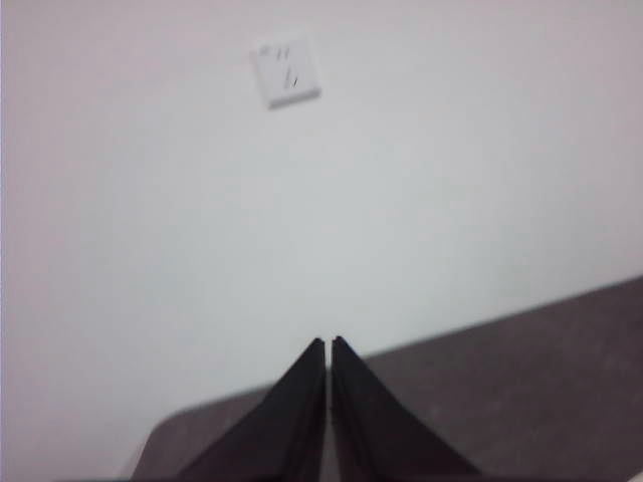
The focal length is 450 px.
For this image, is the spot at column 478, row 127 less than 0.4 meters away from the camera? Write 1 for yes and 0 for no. 0
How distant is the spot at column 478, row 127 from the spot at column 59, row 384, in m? 0.806 meters.
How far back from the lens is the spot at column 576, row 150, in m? 0.797 meters.
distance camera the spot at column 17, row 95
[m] 0.667 meters.
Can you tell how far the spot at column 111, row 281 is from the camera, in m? 0.725 meters.
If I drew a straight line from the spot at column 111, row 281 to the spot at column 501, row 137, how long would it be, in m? 0.683 meters.
